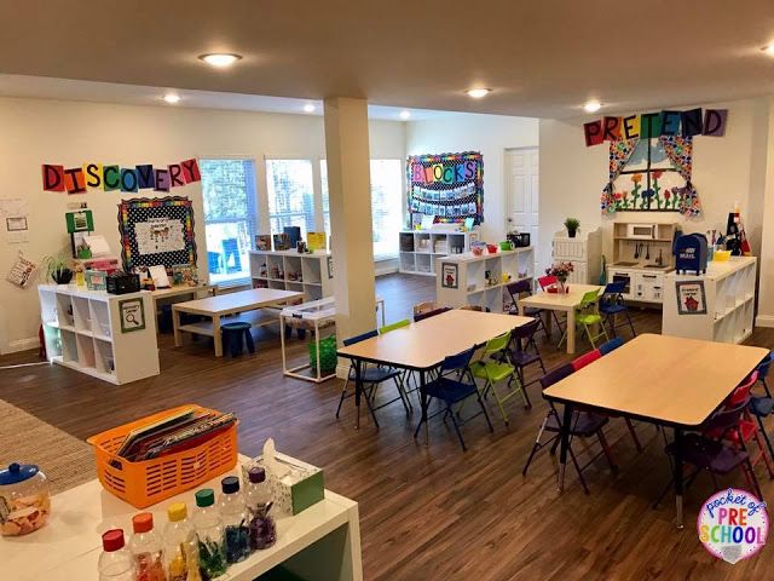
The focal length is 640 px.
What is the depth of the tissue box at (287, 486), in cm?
199.7
